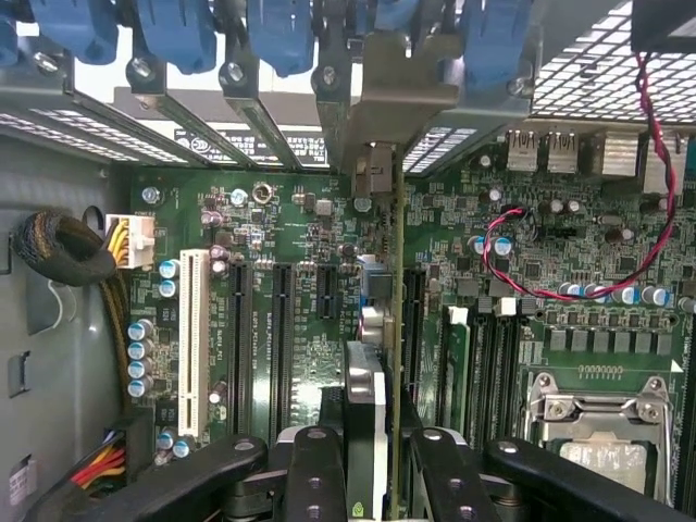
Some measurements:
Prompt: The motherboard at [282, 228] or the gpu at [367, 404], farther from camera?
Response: Looks like the motherboard.

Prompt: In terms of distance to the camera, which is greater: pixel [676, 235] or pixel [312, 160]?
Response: Pixel [676, 235], I'd say.

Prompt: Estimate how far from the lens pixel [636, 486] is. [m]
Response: Maybe 0.207 meters.

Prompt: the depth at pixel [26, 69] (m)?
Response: Roughly 0.092 meters from the viewpoint.

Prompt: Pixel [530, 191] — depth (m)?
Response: That's 0.202 meters.

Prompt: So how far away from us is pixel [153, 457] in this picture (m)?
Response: Around 0.204 meters.

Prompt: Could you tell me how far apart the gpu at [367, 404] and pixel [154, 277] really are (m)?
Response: I'd say 0.133 meters.

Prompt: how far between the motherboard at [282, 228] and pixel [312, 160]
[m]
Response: 0.041 meters or so.

